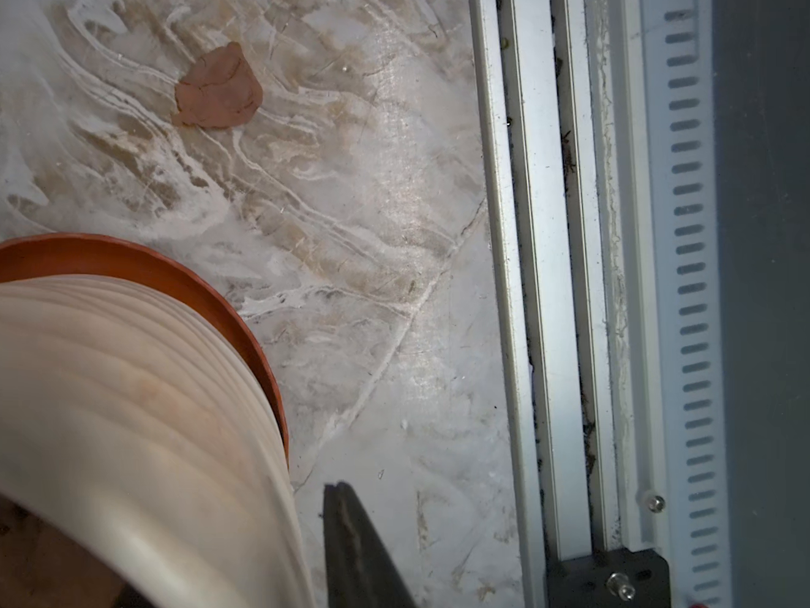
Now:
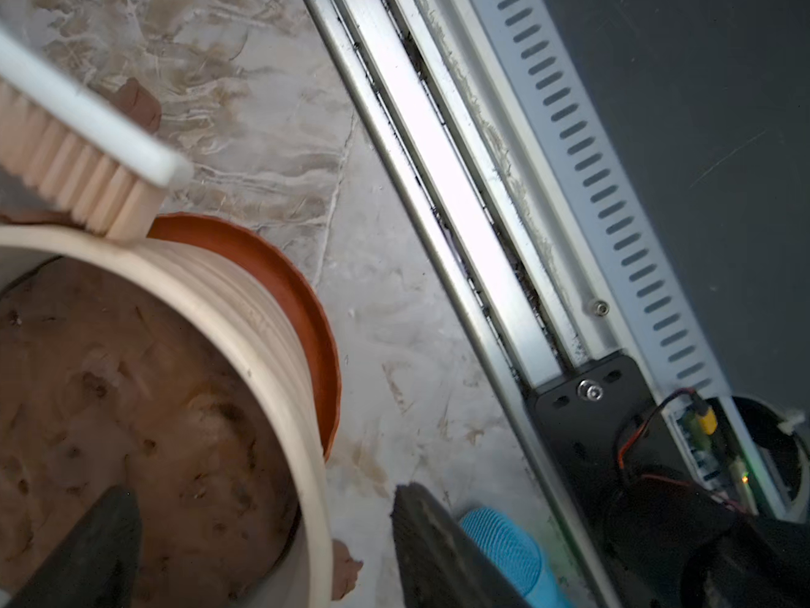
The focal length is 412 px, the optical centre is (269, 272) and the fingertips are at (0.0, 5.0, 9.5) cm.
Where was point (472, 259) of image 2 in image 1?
[549, 406]
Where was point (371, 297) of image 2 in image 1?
[431, 415]
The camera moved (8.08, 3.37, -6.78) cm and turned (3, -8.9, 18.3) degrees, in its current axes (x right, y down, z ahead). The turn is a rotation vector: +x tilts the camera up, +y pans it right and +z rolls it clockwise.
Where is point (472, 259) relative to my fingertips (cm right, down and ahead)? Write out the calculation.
Match in image 1: (549, 406)
Lens distortion: small
Corrected for the turn = (549, 406) rotated by (-3, 8.9, -18.3) degrees = (697, 329)
Parallax in x = 697 - 472 = 225 px
Pixels from centre = 697 - 269 = 428 px
Depth = (focal length * move right - pixels from centre * move ahead) / parallax = (412 * 8.08 - 428 * (-6.78)) / 225 = (3328.96 - (-2901.84)) / 225 = 6230.8 / 225 = 27.7 cm
Right of the camera = (x - centre x) * depth / focal length = (472 - 269) * 27.7 / 412 = 13.6 cm
Down from the camera = (y - centre y) * depth / focal length = (259 - 272) * 27.7 / 412 = -0.9 cm
From the fingertips = (right, down, depth) - fingertips = (13.6, -0.9, 27.7) - (0.0, 5.0, 9.5) = (13.6, -5.9, 18.2) cm
Would the fingertips close on that exact spot? no
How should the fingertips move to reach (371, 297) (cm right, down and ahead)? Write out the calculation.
Match in image 1: (431, 415)
Lens distortion: small
Corrected for the turn = (431, 415) rotated by (-3, 8.9, -18.3) degrees = (559, 377)
Parallax in x = 559 - 371 = 188 px
Pixels from centre = 559 - 269 = 290 px
Depth = (focal length * move right - pixels from centre * move ahead) / parallax = (412 * 8.08 - 290 * (-6.78)) / 188 = (3328.96 - (-1966.2)) / 188 = 5295.16 / 188 = 28.2 cm
Right of the camera = (x - centre x) * depth / focal length = (371 - 269) * 28.2 / 412 = 7.0 cm
Down from the camera = (y - centre y) * depth / focal length = (297 - 272) * 28.2 / 412 = 1.7 cm
From the fingertips = (right, down, depth) - fingertips = (7.0, 1.7, 28.2) - (0.0, 5.0, 9.5) = (7.0, -3.3, 18.7) cm
Would the fingertips close on that exact spot? no
